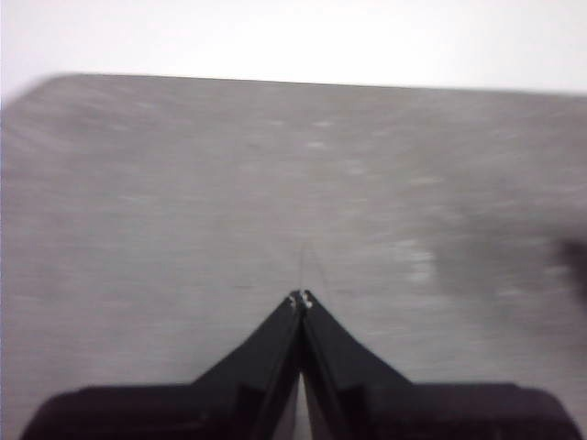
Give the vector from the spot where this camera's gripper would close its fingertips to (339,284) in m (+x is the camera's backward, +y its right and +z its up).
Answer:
(-0.187, 0.030, -0.022)

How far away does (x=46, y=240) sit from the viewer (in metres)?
0.341

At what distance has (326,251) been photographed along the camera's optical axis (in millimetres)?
352

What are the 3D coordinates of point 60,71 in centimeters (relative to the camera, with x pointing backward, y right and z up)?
(-70.3, -40.4, 25.2)

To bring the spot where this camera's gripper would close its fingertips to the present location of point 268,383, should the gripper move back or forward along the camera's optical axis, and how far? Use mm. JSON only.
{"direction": "back", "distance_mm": 53}

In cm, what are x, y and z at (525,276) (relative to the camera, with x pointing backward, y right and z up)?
(-34.0, 18.2, -4.5)

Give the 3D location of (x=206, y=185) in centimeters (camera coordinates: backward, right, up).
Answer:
(-43.0, -9.7, 3.6)

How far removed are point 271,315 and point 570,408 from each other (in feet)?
0.715

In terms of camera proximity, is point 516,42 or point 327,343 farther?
point 516,42

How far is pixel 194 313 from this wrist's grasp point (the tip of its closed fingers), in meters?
0.175

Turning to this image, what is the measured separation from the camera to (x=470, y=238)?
38.1 centimetres

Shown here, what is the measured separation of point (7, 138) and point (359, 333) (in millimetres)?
470

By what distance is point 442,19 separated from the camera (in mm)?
714

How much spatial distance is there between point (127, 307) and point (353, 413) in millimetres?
260

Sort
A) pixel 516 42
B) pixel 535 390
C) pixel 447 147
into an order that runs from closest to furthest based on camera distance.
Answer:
pixel 535 390, pixel 447 147, pixel 516 42

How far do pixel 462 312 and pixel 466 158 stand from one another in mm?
281

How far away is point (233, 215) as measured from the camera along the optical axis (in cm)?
38.8

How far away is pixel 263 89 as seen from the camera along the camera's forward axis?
0.709 metres

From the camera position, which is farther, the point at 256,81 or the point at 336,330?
the point at 256,81

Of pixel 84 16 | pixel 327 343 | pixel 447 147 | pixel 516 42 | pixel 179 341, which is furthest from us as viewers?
pixel 516 42

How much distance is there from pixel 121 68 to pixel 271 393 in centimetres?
75.5

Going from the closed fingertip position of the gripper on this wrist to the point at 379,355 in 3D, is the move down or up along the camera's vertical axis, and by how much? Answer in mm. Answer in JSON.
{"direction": "down", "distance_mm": 59}

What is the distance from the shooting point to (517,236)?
0.388 meters

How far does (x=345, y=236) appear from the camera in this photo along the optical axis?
0.373 metres

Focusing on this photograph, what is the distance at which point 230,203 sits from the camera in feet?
1.328

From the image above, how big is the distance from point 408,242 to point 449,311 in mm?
83
